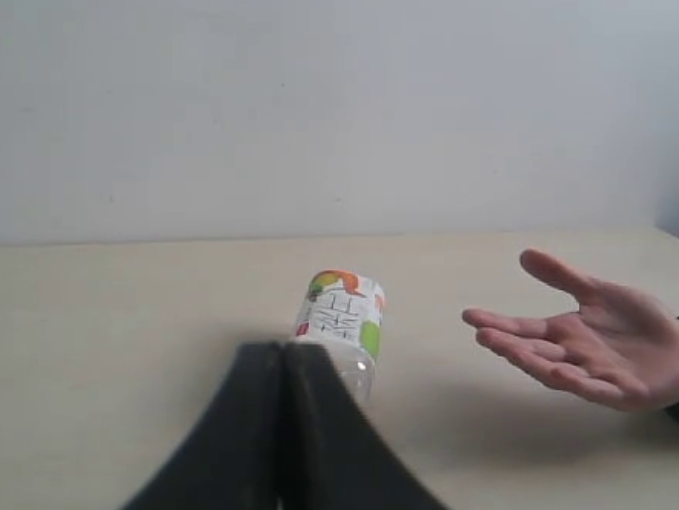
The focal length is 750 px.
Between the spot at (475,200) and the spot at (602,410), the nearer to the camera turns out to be the spot at (602,410).
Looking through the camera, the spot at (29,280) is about 0.598 metres away.
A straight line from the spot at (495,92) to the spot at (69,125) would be 0.457 metres long.
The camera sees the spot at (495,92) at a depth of 0.833 metres.
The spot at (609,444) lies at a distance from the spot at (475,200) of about 0.384 metres.
